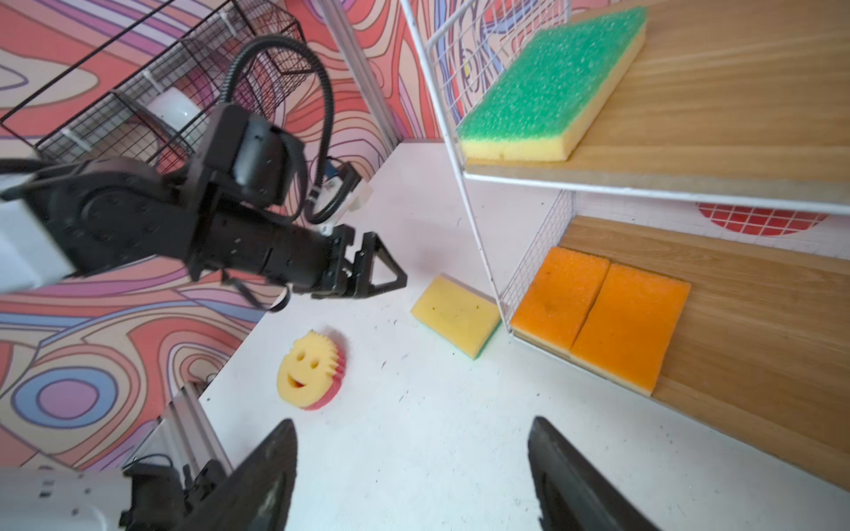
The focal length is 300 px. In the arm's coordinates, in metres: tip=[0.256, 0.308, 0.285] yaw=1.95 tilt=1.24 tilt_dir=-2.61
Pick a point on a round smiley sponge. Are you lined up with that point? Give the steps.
Round smiley sponge: at (311, 371)
Where the gripper would land, going straight down: (524, 512)
Error right in the image ≈ -0.255 m
Error up in the image ≈ 0.160 m
Image right, in the arm's axes = (cos(yaw), sin(yaw)) = (cos(1.95), sin(1.95)) = (-0.370, 0.929)
Image up, in the arm's axes = (-sin(yaw), cos(yaw)) = (-0.929, -0.370)
Move = error right × image right + error up × image up = -0.255 × (-0.370, 0.929) + 0.160 × (-0.929, -0.370) = (-0.054, -0.296) m
Goal = tip + move = (0.256, 0.308) + (-0.054, -0.296) = (0.202, 0.012) m
Distance to move = √((-0.054)² + (-0.296)²) = 0.301 m
Lined up (within 0.02 m)? 0.301 ≥ 0.02, so no
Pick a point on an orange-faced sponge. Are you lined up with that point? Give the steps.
Orange-faced sponge: at (627, 332)
Where the gripper would land, going straight down: (524, 512)
Error right in the image ≈ 0.136 m
Error up in the image ≈ 0.123 m
Image right, in the arm's axes = (cos(yaw), sin(yaw)) = (cos(1.95), sin(1.95)) = (-0.370, 0.929)
Image up, in the arm's axes = (-sin(yaw), cos(yaw)) = (-0.929, -0.370)
Move = error right × image right + error up × image up = 0.136 × (-0.370, 0.929) + 0.123 × (-0.929, -0.370) = (-0.165, 0.081) m
Goal = tip + move = (0.256, 0.308) + (-0.165, 0.081) = (0.091, 0.389) m
Distance to move = √((-0.165)² + 0.081²) = 0.184 m
Lined up (within 0.02 m)? 0.184 ≥ 0.02, so no
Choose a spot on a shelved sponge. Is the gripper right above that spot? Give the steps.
Shelved sponge: at (532, 117)
Where the gripper would land, going straight down: (524, 512)
Error right in the image ≈ 0.079 m
Error up in the image ≈ 0.139 m
Image right, in the arm's axes = (cos(yaw), sin(yaw)) = (cos(1.95), sin(1.95)) = (-0.370, 0.929)
Image up, in the arm's axes = (-sin(yaw), cos(yaw)) = (-0.929, -0.370)
Move = error right × image right + error up × image up = 0.079 × (-0.370, 0.929) + 0.139 × (-0.929, -0.370) = (-0.158, 0.022) m
Goal = tip + move = (0.256, 0.308) + (-0.158, 0.022) = (0.098, 0.330) m
Distance to move = √((-0.158)² + 0.022²) = 0.160 m
Lined up (within 0.02 m)? 0.160 ≥ 0.02, so no
